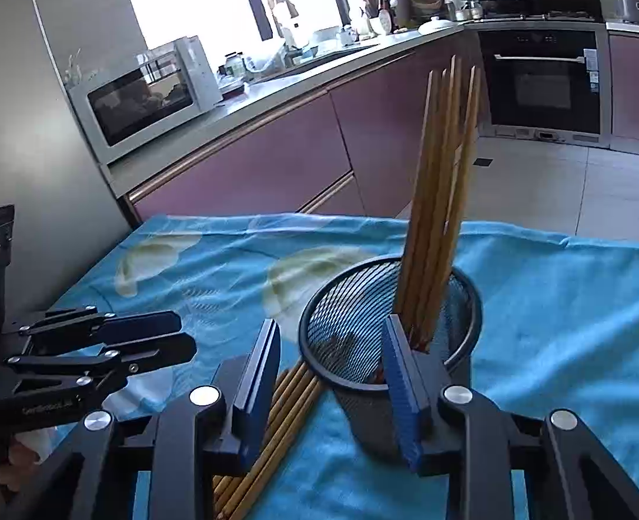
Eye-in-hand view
distance from camera to the standing chopsticks located at (437, 197) - 0.172 m.
the cup located at (355, 323) z-depth - 0.204 m.
point (406, 189) minus point (439, 289) depth - 1.432 m.
depth at point (400, 225) - 0.378 m.
